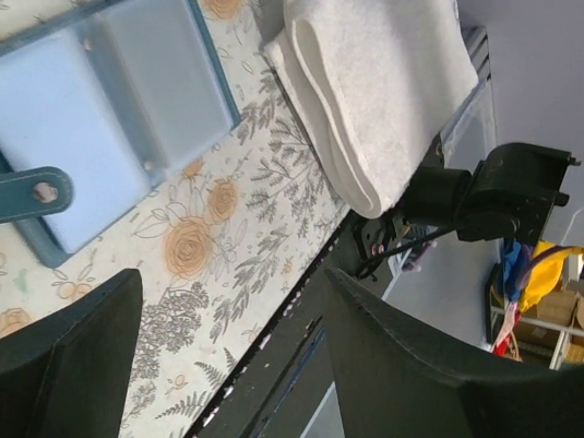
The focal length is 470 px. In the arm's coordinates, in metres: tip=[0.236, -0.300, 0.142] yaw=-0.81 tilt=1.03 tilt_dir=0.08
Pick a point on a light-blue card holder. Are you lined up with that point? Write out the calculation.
Light-blue card holder: at (82, 109)
Where the gripper would land if lowered vertically: (57, 227)
Gap right in the image ~ 0.013 m
Gap up in the image ~ 0.058 m
Image right, in the arm's axes = (cos(yaw), sin(yaw)) = (cos(-0.81), sin(-0.81)) = (0.689, -0.724)
Image up, in the arm's axes = (-sin(yaw), cos(yaw)) = (0.724, 0.689)
Move = gap right * image right + gap up * image up = 0.013 * (0.689, -0.724) + 0.058 * (0.724, 0.689) = (0.051, 0.031) m
Target = tip + move = (0.236, -0.300) + (0.051, 0.031) = (0.287, -0.269) m
Length of the move = sqrt(0.051**2 + 0.031**2) = 0.060 m
Lined up (within 0.02 m)? 0.060 >= 0.02, so no
